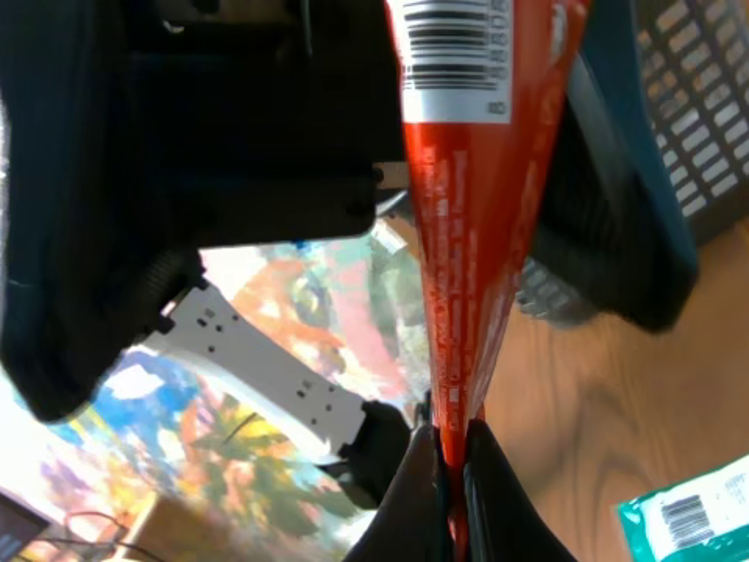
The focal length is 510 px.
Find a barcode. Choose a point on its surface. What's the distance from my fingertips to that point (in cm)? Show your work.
Where the fingertips would meet: pixel (440, 464), depth ≈ 9.5 cm
Barcode: pixel (684, 514), depth ≈ 36.7 cm
Ahead = object depth - fingertip depth = 36.7 - 9.5 = 27.2 cm
Right of the fingertips ≈ 17.8 cm
Down from the fingertips ≈ 13.8 cm
Distance = √(ahead² + right² + down²) = √(27.2² + 17.8² + 13.8²) = 35.3 cm
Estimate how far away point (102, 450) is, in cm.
139.6
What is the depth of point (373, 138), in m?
0.130
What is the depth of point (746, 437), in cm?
38.8
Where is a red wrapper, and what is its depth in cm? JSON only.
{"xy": [486, 49], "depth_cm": 6.5}
